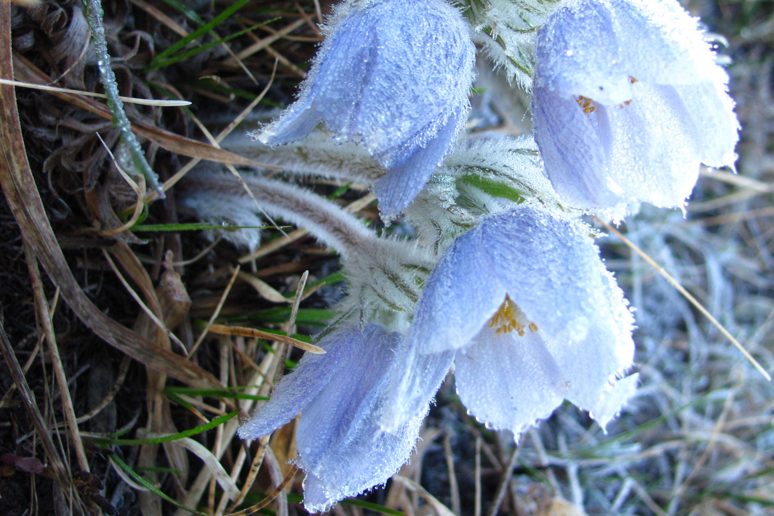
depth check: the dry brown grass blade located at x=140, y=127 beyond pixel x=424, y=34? Yes
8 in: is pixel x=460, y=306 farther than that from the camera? No
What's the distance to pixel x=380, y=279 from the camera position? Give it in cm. Seen from the camera, pixel x=380, y=279 lies at a depth of 15.8 cm.
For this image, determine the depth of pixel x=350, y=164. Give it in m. Pixel x=350, y=164 appears at a camera distance of 0.173 m.
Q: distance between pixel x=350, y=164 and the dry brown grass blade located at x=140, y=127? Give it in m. The distance of pixel x=350, y=164 from the dry brown grass blade located at x=140, y=127 is about 0.039 m.
